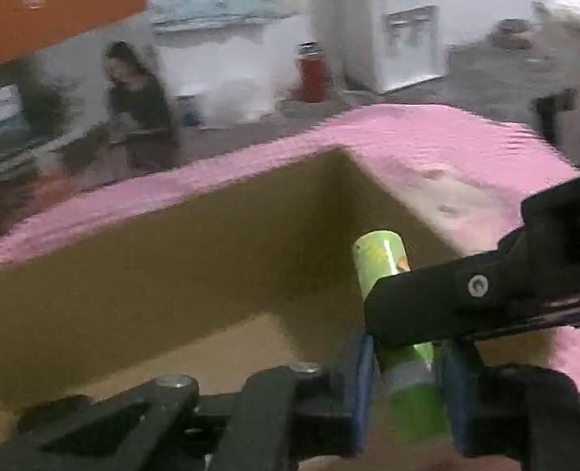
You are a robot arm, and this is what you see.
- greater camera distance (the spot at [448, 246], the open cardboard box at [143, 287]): open cardboard box at [143, 287]
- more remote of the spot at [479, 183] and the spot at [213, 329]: spot at [479, 183]
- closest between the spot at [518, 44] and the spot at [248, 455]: spot at [248, 455]
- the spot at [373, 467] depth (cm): 23.4
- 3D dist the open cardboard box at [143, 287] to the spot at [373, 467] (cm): 22.9
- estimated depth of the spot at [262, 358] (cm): 41.7
